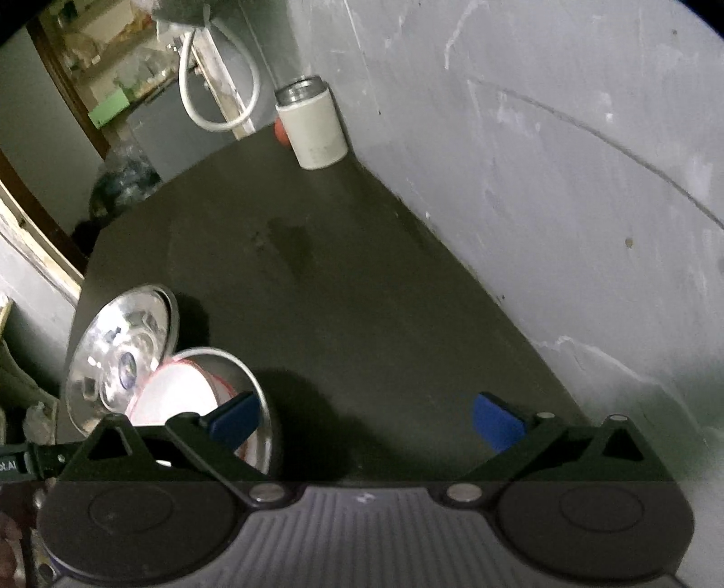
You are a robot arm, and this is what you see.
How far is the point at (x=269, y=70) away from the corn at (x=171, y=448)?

The camera can't see the corn from here.

Point to a grey wall.

(x=543, y=158)

